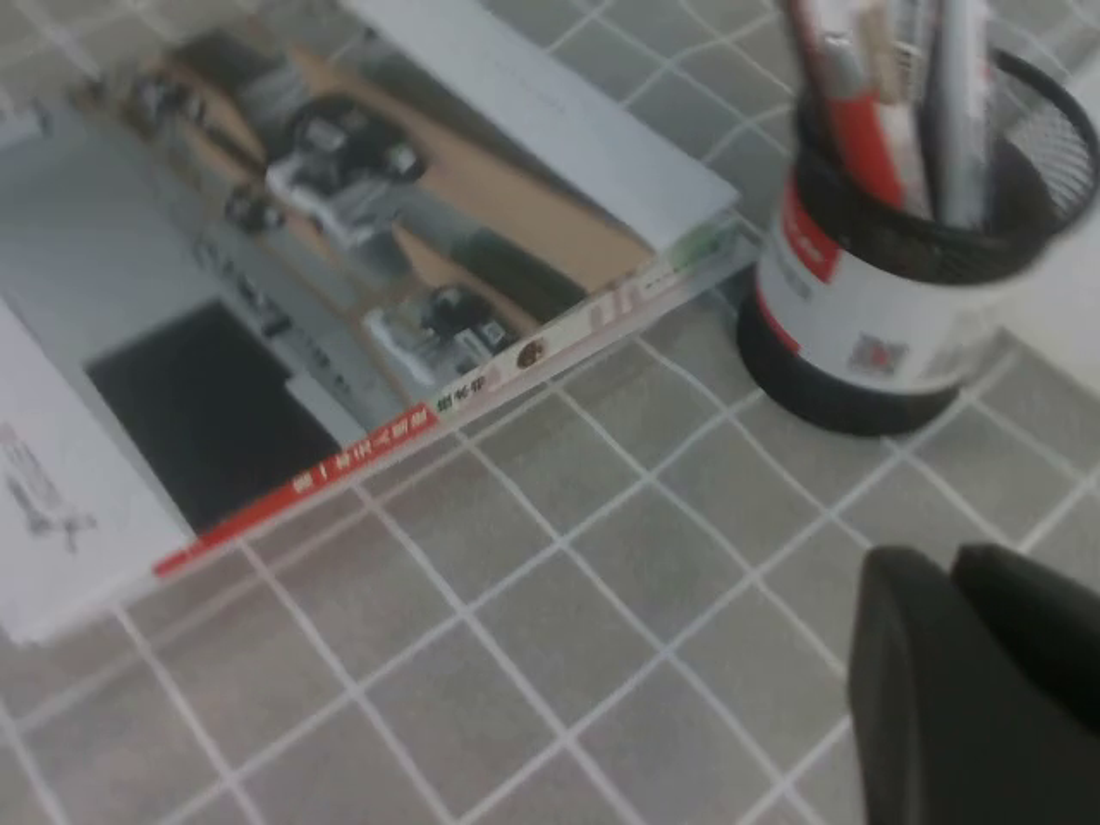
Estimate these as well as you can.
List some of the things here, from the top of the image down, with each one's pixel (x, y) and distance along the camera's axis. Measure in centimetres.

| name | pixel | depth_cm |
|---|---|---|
| gray pen | [958, 112] | 31.8 |
| magazine | [251, 268] | 36.0 |
| black mesh pen holder | [863, 317] | 31.4 |

